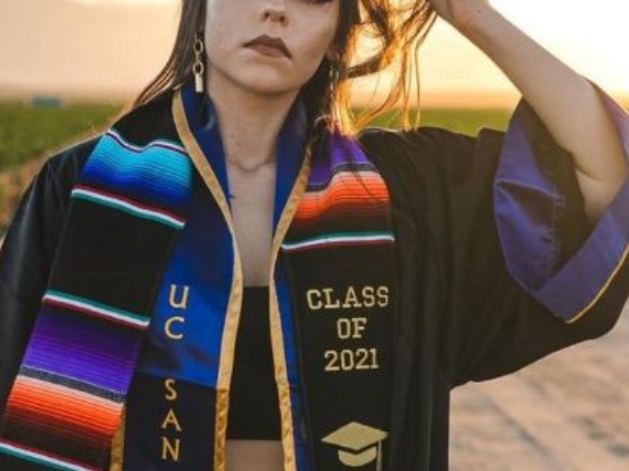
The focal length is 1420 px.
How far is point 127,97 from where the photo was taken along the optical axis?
2.56m

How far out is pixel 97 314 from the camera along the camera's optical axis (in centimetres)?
211

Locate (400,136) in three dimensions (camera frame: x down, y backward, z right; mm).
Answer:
(-172, -2487, 149)

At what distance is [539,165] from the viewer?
7.74ft

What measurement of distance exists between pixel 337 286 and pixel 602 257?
43 cm

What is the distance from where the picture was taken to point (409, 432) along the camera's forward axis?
7.24 feet

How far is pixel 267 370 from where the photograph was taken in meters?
2.20

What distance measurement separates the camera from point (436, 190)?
2.41 m

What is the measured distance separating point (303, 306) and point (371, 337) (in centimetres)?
12

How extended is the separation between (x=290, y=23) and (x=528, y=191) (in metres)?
0.48

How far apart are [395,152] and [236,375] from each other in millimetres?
510

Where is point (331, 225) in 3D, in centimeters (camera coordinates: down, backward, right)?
(-2, -224, 3)

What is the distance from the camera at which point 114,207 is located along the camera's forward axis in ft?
7.07

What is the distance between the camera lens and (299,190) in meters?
2.26

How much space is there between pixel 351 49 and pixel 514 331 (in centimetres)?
56

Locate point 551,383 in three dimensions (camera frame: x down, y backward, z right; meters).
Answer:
(0.81, -7.95, 1.30)

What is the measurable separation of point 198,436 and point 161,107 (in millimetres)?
581

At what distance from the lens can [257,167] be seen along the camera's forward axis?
2337mm
